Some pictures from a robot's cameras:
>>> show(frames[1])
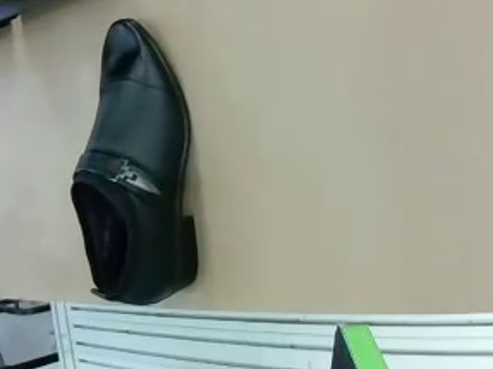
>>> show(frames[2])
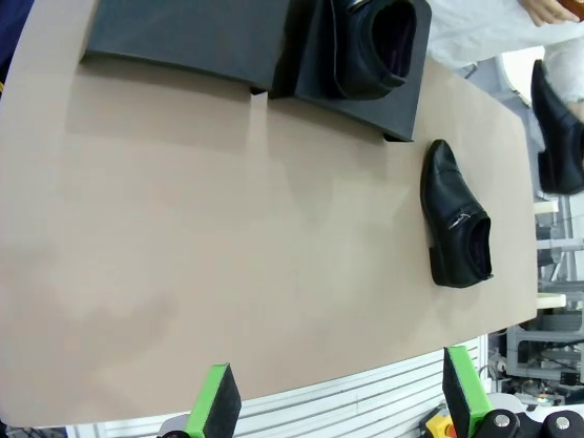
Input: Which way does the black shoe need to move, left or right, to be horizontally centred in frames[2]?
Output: left
